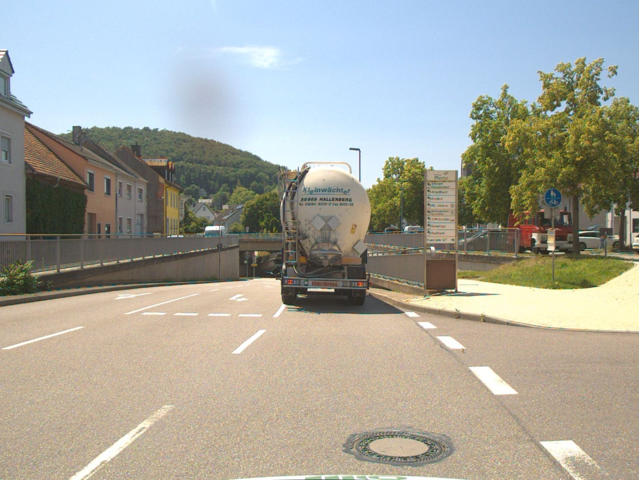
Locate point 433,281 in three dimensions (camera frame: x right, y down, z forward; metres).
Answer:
(3.51, 1.22, 19.90)

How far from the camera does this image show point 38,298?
1853 cm

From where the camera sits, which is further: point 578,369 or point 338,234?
point 338,234

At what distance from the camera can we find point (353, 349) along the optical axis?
9.30m

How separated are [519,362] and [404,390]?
2.18m

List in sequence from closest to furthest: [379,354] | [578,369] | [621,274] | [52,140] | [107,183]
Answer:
[578,369], [379,354], [621,274], [52,140], [107,183]

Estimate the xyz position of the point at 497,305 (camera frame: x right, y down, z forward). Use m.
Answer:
(4.38, 1.53, 15.88)

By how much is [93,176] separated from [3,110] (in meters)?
16.8

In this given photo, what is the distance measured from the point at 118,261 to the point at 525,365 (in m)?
25.5

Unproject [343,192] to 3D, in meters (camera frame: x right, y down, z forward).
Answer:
(0.64, -1.21, 17.11)

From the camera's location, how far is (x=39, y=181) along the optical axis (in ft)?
122

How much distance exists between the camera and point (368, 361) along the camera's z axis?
8379 mm

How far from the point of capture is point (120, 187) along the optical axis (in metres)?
57.4

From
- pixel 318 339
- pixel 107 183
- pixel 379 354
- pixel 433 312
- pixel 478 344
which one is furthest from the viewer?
pixel 107 183

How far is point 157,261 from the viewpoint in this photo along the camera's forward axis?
37.9 meters

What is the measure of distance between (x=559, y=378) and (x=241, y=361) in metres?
3.90

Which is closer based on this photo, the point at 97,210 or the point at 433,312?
the point at 433,312

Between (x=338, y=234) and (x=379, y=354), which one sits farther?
(x=338, y=234)

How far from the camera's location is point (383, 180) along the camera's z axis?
2694 inches

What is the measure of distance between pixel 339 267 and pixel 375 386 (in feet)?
42.1

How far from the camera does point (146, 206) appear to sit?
6760cm

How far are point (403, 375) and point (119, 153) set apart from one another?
249ft

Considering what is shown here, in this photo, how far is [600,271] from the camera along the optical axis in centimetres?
2199
